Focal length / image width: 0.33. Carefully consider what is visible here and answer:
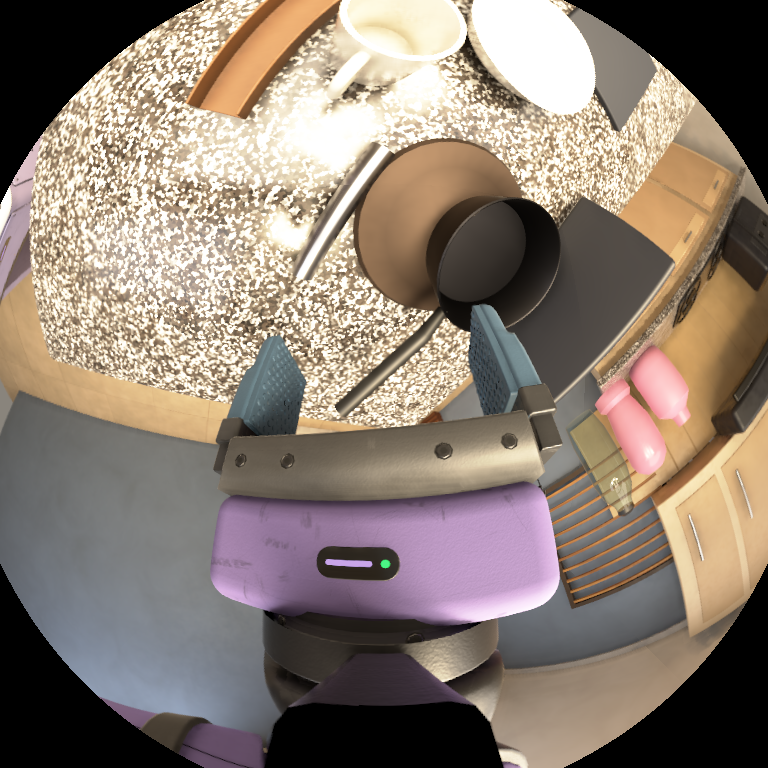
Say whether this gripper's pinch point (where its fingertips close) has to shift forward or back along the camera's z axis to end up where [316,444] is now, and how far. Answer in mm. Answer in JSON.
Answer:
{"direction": "back", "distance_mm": 61}

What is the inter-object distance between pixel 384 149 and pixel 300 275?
0.154 metres

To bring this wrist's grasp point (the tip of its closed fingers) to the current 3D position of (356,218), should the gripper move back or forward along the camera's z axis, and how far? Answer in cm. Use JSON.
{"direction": "forward", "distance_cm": 9.8}

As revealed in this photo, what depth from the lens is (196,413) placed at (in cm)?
166.9

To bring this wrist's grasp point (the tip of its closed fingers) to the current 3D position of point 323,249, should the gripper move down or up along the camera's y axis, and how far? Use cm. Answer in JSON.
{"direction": "up", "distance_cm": 11.6}

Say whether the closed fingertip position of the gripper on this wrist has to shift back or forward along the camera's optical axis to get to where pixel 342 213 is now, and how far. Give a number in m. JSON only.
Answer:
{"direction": "forward", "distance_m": 0.074}

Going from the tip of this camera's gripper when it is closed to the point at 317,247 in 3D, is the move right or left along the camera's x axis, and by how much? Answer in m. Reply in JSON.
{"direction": "left", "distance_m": 0.063}

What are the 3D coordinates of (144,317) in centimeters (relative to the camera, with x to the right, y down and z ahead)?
(-31.4, -8.7, 22.2)

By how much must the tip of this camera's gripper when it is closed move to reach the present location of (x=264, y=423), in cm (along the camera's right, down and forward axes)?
(-4.8, 3.6, -3.1)

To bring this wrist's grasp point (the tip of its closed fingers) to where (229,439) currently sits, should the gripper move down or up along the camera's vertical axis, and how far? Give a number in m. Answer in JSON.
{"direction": "down", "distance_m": 0.040}

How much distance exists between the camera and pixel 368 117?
0.484ft

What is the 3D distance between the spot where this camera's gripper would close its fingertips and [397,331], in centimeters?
25.4

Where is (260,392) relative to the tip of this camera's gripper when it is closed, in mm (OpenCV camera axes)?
(-49, 23, -31)

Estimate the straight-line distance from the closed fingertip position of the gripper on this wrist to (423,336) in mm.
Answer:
158

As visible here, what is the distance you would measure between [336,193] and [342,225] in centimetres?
3.4

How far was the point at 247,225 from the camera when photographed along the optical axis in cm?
20.2

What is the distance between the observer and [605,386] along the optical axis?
100.6cm

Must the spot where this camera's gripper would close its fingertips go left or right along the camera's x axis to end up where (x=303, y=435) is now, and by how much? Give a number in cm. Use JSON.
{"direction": "left", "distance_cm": 2.1}

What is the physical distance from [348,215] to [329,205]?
0.022m

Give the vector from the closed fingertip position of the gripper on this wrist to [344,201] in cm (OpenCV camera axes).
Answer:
(-3.4, -15.1, 6.5)
